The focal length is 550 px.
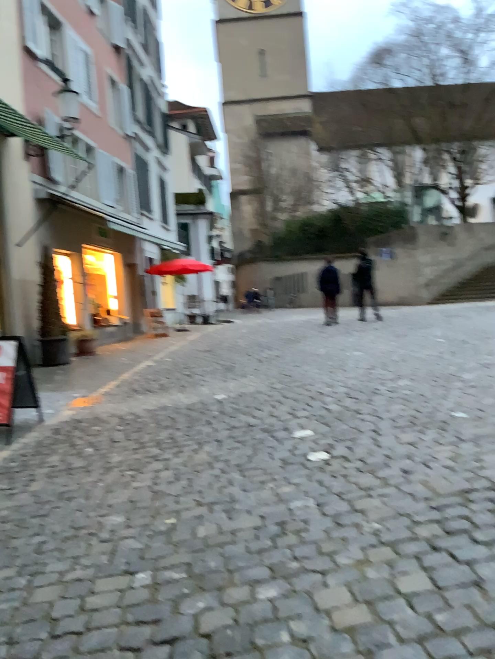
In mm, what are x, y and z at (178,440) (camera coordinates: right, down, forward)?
(-569, 980, 4531)

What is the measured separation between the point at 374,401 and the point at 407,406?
37 cm

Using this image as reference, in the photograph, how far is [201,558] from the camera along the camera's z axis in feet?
8.57

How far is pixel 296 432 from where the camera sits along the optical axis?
14.1 feet

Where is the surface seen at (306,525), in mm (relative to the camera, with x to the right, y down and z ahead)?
(307, 1034, 2777)

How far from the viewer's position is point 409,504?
2.85m

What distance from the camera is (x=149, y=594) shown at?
2.38m

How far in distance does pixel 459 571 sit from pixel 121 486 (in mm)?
2252

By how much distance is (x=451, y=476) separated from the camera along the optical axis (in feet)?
10.2

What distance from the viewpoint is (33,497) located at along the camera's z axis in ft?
12.1

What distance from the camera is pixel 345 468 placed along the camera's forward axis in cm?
344

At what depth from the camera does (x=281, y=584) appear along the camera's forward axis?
7.54 feet

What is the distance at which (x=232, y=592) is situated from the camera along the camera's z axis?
7.55 ft

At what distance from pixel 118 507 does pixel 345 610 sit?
1.73 metres

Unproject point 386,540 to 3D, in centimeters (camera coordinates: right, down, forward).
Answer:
(65, 101, 253)
